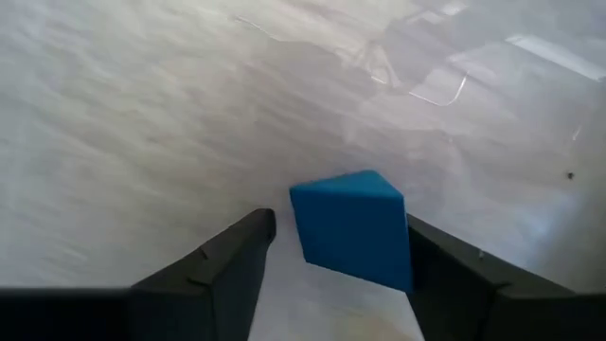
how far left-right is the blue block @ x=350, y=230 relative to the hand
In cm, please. right by 0.3
